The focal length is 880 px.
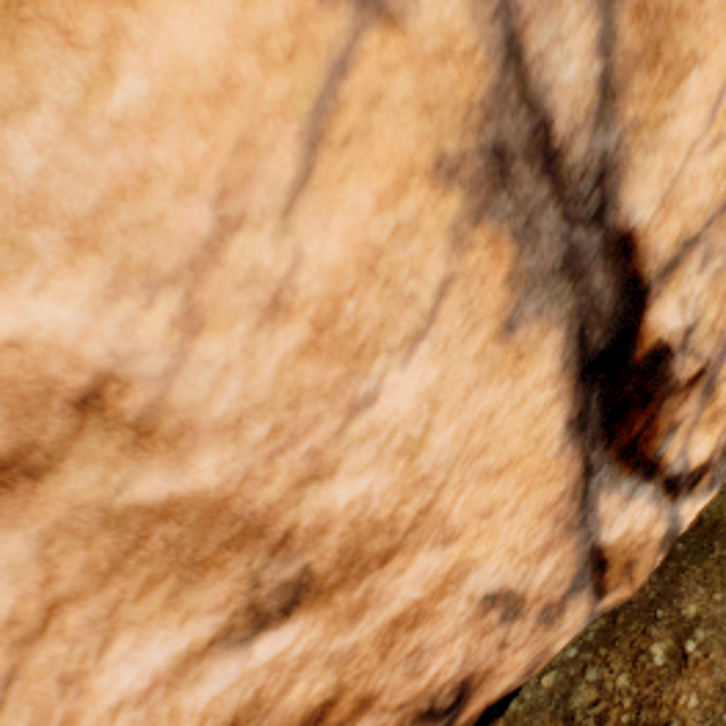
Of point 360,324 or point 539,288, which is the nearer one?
point 360,324

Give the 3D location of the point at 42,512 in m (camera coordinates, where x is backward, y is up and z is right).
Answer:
(-3.66, -0.59, -1.16)

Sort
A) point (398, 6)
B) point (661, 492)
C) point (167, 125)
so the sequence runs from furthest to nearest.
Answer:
1. point (661, 492)
2. point (398, 6)
3. point (167, 125)

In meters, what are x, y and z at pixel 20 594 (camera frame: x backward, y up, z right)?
(-3.75, -0.93, -1.28)

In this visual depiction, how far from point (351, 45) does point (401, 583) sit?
10.8 feet

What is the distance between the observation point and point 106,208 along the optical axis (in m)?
3.34

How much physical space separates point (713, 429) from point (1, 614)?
7.12 metres

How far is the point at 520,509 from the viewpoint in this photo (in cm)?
643

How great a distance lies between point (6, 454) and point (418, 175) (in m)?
2.07

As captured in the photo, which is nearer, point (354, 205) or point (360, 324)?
point (354, 205)

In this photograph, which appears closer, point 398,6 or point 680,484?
point 398,6

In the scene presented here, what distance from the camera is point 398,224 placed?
170 inches

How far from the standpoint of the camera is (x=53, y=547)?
376 centimetres

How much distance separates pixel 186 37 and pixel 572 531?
5280 mm

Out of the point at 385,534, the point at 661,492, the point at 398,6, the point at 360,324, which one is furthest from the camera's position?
the point at 661,492

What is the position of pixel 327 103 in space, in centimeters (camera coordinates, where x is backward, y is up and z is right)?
(-377, 99, -9)

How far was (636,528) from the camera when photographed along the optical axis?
844cm

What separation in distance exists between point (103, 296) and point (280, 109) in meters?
0.95

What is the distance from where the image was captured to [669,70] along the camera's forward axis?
5.37 meters

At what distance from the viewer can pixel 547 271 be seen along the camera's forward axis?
5360 mm

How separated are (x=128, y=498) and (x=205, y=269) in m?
1.00

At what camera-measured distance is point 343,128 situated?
3876 millimetres

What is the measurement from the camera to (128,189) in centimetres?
337
